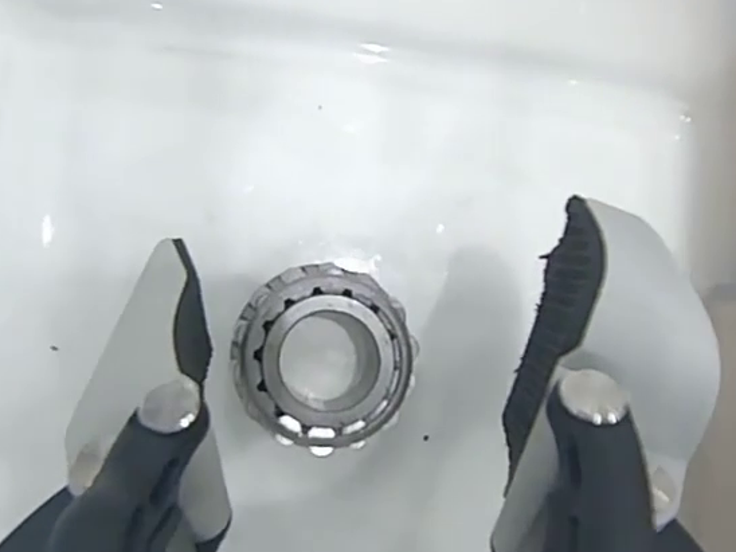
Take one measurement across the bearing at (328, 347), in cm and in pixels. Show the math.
Physical span ≈ 3.6 cm
Edge pixels: (268, 429), (376, 282)
Span in pixels = sqrt((376 - 268)^2 + (429 - 282)^2) = 182 px
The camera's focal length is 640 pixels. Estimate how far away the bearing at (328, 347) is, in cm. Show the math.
Distance from the camera = focal length * physical span / span in pixels = 640 * 3.6 / 182 = 12.7 cm
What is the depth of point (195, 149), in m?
0.138
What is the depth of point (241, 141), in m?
0.139
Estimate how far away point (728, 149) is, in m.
0.137
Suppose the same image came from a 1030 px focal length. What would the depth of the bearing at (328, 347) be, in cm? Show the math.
Distance from the camera = focal length * physical span / span in pixels = 1030 * 3.6 / 182 = 20.4 cm
